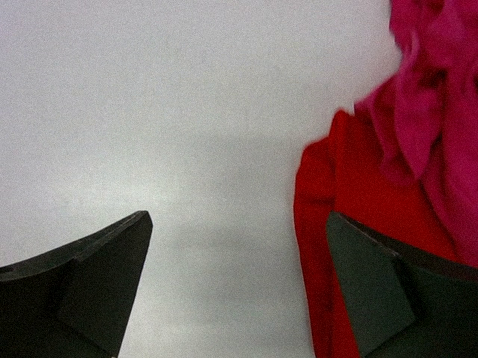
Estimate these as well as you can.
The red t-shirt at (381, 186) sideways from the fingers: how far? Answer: 4.2 inches to the right.
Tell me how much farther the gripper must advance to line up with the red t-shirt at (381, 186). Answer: 2.2 inches.
